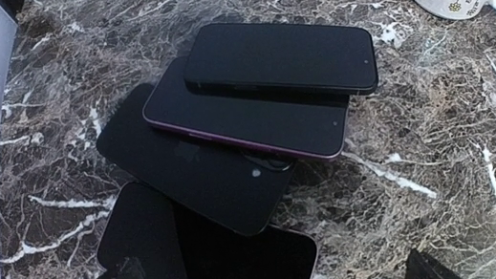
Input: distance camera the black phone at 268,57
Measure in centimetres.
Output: 24.9 centimetres
